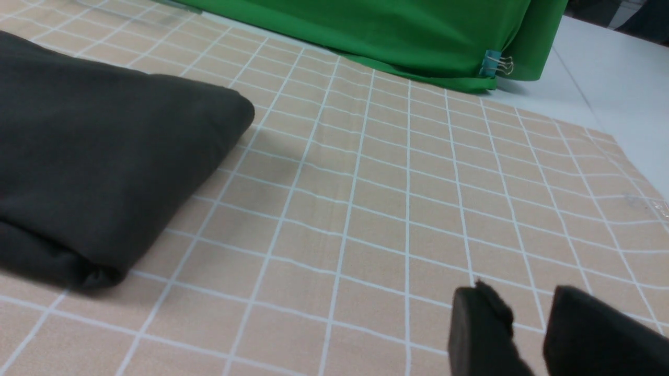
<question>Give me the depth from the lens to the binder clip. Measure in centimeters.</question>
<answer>62.7 centimeters</answer>
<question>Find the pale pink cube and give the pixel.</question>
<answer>I can't see the pale pink cube here.</answer>
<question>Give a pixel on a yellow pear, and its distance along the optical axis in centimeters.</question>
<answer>I can't find the yellow pear in this picture.</answer>
